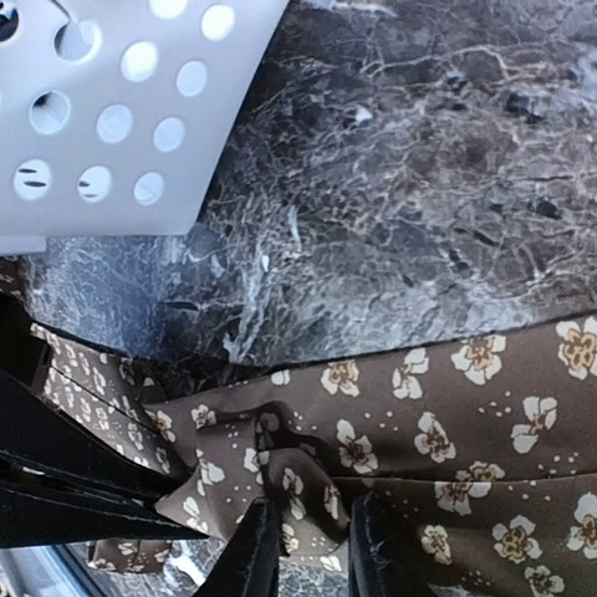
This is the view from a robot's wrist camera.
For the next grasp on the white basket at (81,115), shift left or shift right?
Left.
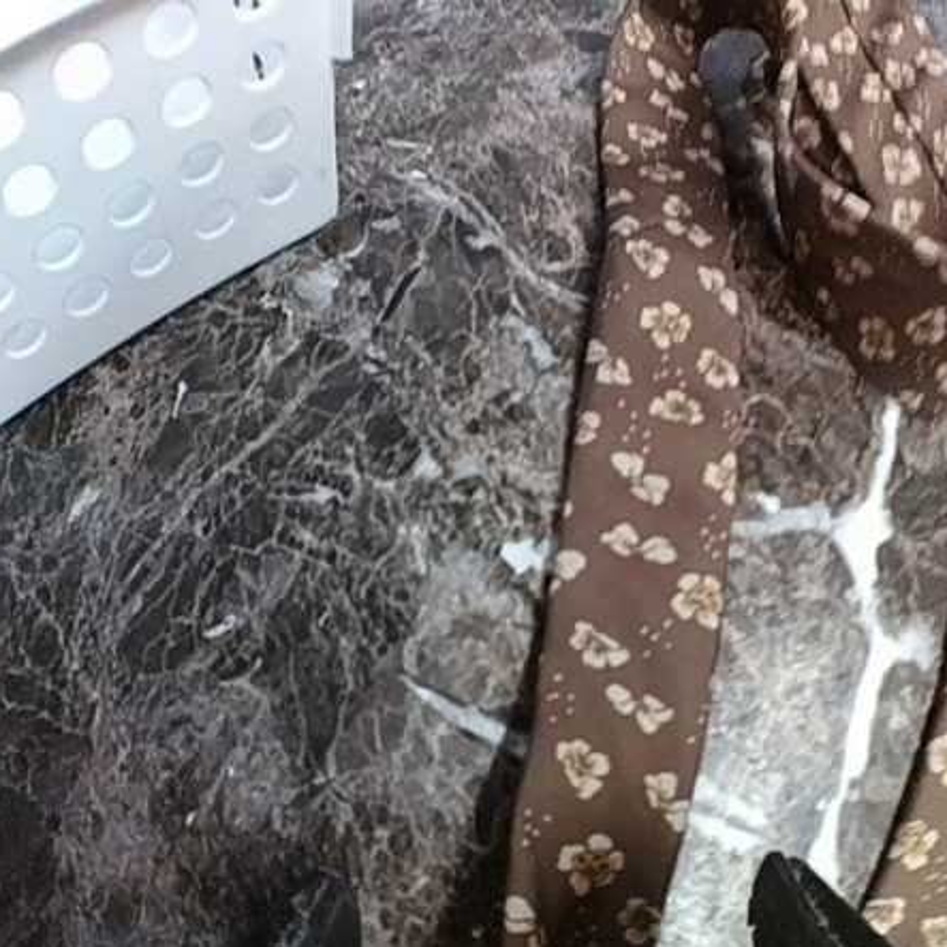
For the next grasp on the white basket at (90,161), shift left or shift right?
Left.
